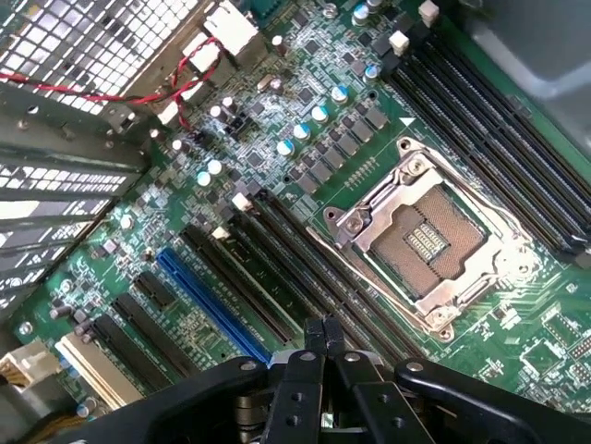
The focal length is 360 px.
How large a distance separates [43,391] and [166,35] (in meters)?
0.226

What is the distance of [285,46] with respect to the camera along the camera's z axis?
204 mm

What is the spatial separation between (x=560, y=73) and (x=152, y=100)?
0.663 ft

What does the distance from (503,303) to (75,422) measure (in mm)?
266

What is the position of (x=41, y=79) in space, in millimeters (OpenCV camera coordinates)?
(-97, -56, 137)

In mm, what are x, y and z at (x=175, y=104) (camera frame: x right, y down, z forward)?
(-65, -67, 198)

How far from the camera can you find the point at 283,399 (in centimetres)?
8.4

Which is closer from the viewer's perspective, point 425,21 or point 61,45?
point 61,45

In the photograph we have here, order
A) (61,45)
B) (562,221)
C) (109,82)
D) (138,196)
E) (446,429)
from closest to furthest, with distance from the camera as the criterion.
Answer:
(446,429)
(61,45)
(109,82)
(562,221)
(138,196)

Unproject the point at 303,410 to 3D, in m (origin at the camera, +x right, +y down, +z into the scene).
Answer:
(0.002, 0.041, 0.080)

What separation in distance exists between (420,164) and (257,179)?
9.1 centimetres

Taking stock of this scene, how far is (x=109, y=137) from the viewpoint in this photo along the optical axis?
197 mm

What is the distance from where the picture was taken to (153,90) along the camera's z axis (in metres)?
0.194

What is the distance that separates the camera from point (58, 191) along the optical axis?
16.6 cm

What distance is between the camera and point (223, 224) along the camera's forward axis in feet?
0.702

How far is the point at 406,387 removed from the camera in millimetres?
99

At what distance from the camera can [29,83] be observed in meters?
0.135

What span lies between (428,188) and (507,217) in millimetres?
48

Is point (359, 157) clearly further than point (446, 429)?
Yes

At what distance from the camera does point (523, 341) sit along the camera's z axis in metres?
0.201

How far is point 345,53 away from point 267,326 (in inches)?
6.30

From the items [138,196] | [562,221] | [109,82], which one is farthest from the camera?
[138,196]

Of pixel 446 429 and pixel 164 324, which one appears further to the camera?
pixel 164 324
